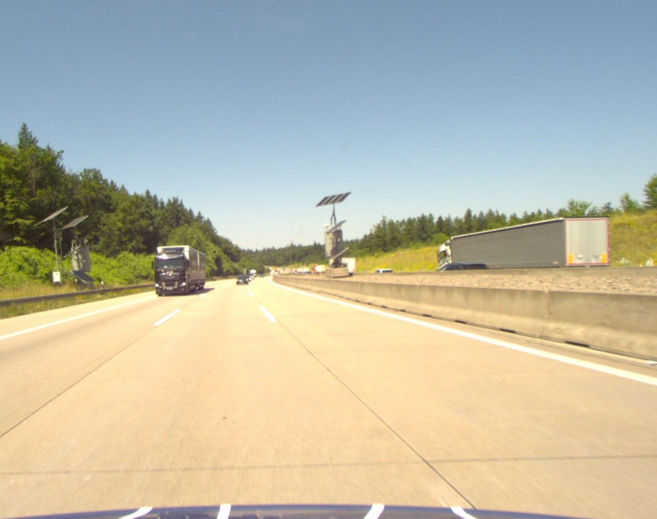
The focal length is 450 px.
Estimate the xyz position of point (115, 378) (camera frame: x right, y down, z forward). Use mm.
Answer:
(-3524, 1952, 6770)

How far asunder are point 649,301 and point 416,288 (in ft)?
27.4

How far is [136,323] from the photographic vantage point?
48.9 ft

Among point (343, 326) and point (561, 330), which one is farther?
point (343, 326)

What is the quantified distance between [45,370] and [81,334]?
5.22 meters

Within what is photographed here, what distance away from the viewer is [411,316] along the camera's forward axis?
1654 centimetres

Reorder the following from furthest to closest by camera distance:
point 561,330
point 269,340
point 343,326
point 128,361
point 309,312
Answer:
point 309,312 > point 343,326 > point 269,340 > point 561,330 > point 128,361

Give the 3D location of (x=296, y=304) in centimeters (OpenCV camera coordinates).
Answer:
(-187, 228, 2286)

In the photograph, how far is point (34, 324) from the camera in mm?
14469

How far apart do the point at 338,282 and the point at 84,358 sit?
2128 cm

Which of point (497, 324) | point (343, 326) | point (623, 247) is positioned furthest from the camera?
point (623, 247)

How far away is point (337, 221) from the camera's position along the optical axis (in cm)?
3661

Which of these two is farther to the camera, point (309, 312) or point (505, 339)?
point (309, 312)

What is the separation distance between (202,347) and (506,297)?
727cm

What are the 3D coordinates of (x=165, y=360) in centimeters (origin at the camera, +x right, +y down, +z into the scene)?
(-321, 196, 819)

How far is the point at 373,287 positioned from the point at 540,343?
36.3ft

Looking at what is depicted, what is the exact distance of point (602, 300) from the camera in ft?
30.5

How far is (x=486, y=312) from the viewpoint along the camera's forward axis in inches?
497

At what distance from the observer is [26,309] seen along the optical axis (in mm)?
18762

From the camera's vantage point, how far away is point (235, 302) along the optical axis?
24.9 meters

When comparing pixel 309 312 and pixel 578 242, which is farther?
pixel 578 242

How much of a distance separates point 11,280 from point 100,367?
2223 cm

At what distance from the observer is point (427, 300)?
15714mm
